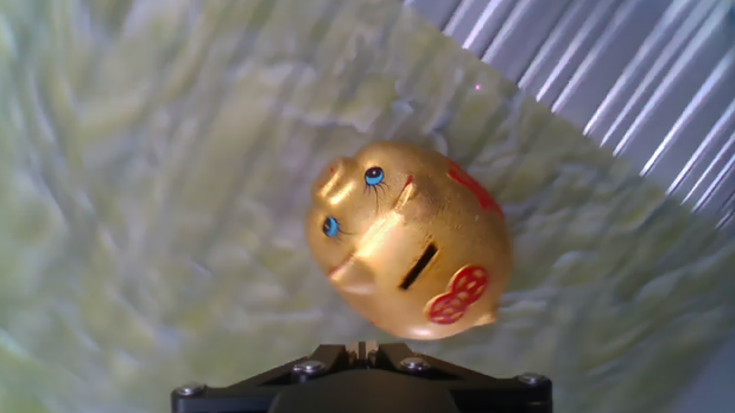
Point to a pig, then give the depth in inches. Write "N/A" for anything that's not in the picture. <407, 237>, 13.1 in
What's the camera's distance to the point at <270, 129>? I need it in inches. From the viewpoint of this photo, the point at <270, 129> is 15.8 in away.
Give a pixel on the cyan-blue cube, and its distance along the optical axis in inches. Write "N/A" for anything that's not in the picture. N/A
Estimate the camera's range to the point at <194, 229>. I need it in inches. Measured from the camera, the point at <194, 229> is 16.6 in away.
